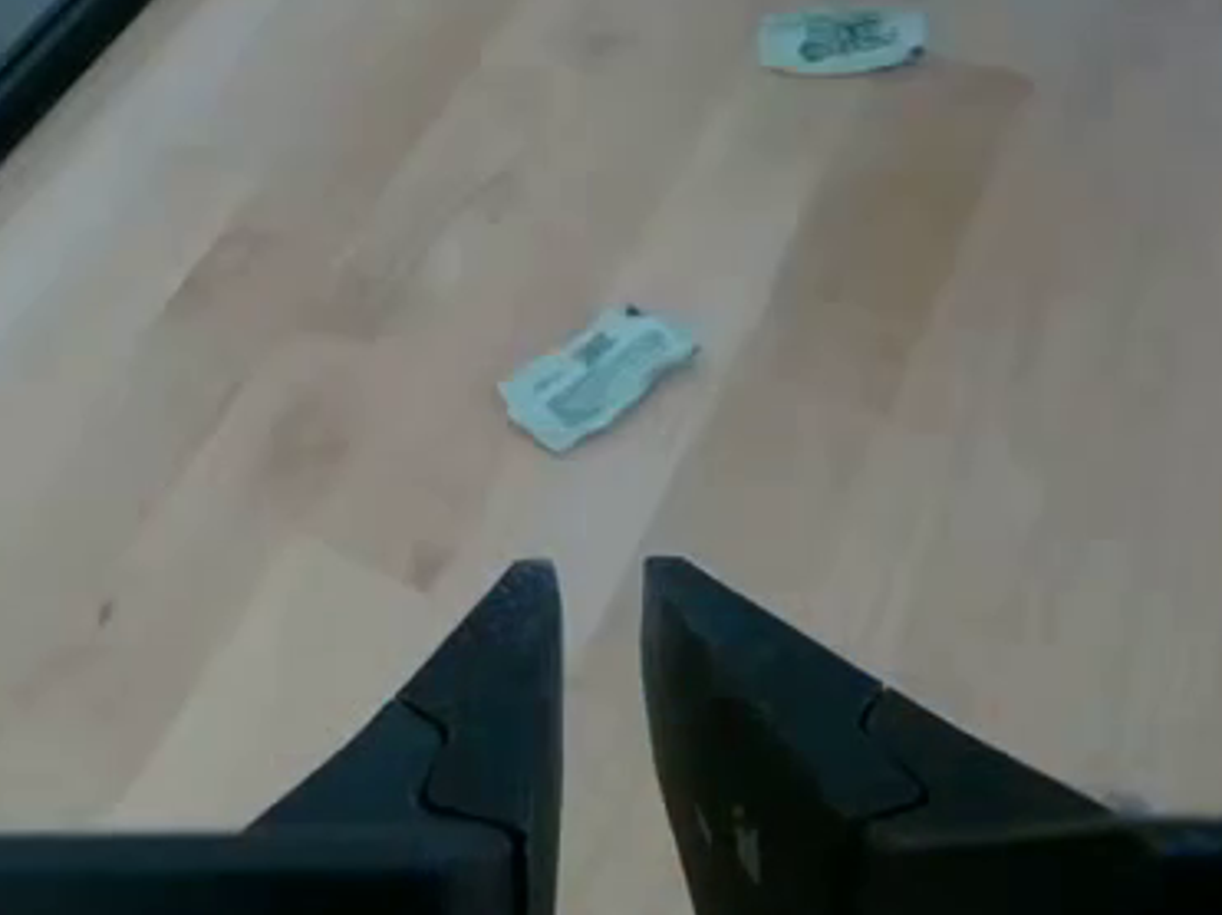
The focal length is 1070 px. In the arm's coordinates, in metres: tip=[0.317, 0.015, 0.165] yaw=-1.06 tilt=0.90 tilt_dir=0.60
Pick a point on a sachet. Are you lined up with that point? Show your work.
Sachet: at (594, 376)
Where the gripper would land if lowered straight down: (622, 857)
Offset right in the image ≈ 0.001 m
Offset up in the image ≈ 0.138 m
Image right, in the arm's axes = (cos(yaw), sin(yaw)) = (cos(-1.06), sin(-1.06)) = (0.489, -0.872)
Image up, in the arm's axes = (-sin(yaw), cos(yaw)) = (0.872, 0.489)
Move = offset right × image right + offset up × image up = 0.001 × (0.489, -0.872) + 0.138 × (0.872, 0.489) = (0.121, 0.067) m
Target = tip + move = (0.317, 0.015) + (0.121, 0.067) = (0.438, 0.082) m
Distance to move = √(0.121² + 0.067²) = 0.138 m
Lined up (within 0.02 m)? 0.138 ≥ 0.02, so no
